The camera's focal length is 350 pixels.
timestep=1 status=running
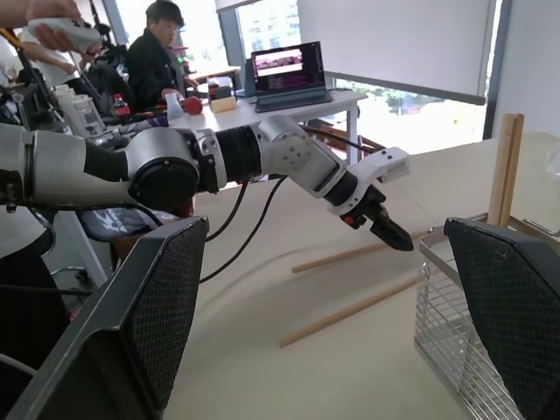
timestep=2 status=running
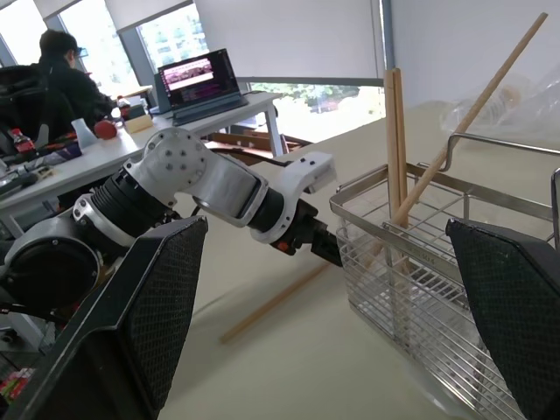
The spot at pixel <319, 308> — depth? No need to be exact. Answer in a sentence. The z-distance from the camera to the spot at pixel <319, 308> is 37 centimetres.
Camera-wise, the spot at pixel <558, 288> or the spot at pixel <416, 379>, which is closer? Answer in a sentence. In the depth comparison of the spot at pixel <558, 288> and the spot at pixel <416, 379>, the closer one is the spot at pixel <558, 288>.
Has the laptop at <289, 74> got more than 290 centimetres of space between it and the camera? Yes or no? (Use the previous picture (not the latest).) No.
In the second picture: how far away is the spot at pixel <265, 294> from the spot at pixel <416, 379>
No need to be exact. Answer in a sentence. Between the spot at pixel <416, 379> and the spot at pixel <265, 294>, the distance is 18 centimetres.
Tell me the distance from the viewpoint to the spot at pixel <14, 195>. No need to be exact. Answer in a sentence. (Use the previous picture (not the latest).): The camera sees the spot at pixel <14, 195> at a depth of 28 centimetres.
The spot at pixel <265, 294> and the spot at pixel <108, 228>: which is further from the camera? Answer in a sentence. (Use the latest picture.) Between the spot at pixel <265, 294> and the spot at pixel <108, 228>, the one lying at greater depth is the spot at pixel <265, 294>.
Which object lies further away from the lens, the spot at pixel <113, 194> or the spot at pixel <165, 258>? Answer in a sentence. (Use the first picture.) Ranking the spot at pixel <113, 194> and the spot at pixel <165, 258> by depth, the farther comes out as the spot at pixel <113, 194>.
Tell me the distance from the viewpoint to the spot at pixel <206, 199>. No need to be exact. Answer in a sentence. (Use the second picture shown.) The z-distance from the camera to the spot at pixel <206, 199> is 32 centimetres.
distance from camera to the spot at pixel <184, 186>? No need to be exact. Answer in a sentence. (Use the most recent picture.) The camera sees the spot at pixel <184, 186> at a depth of 32 centimetres.
